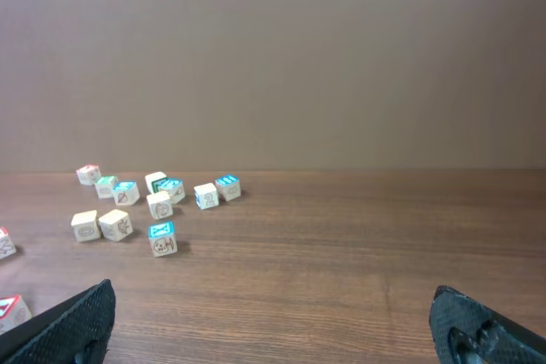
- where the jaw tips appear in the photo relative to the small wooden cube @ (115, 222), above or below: below
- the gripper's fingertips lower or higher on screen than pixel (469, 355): higher
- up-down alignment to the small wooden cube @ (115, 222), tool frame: down by 167 millimeters
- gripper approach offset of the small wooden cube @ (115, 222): 310 millimeters
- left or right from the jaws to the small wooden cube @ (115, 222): left
